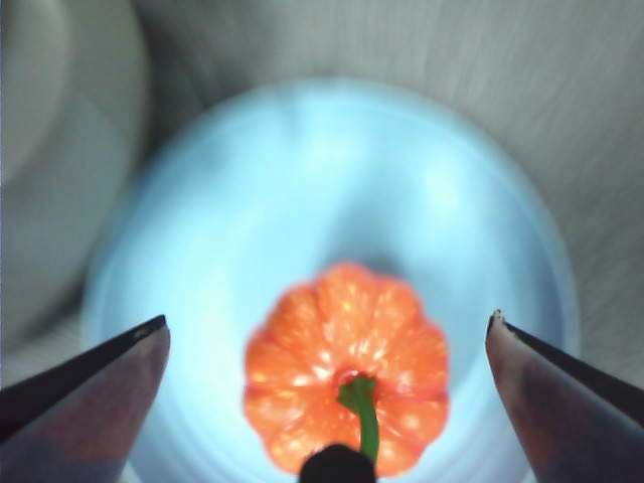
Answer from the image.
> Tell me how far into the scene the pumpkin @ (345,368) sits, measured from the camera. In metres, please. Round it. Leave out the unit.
0.15
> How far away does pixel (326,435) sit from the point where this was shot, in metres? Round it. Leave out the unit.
0.15
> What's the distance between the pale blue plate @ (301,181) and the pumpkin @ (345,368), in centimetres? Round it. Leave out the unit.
10
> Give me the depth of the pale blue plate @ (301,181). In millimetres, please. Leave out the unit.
221
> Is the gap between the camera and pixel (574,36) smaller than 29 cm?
Yes.
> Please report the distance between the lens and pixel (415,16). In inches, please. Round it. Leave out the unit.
9
